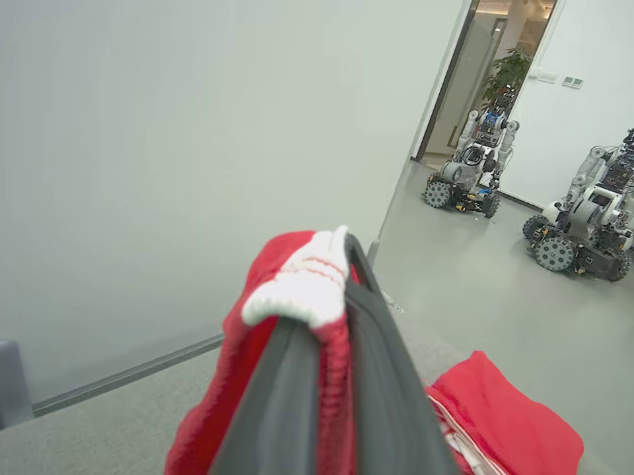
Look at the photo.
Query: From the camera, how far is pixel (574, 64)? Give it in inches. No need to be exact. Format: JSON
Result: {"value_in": 119}
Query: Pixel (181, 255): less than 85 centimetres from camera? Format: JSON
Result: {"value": true}
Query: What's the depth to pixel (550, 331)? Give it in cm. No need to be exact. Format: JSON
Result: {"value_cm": 145}
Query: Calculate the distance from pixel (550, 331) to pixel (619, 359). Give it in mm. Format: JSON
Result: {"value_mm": 308}
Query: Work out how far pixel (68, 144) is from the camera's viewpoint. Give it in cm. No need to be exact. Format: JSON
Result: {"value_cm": 41}
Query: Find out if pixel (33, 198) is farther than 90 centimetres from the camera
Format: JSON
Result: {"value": false}
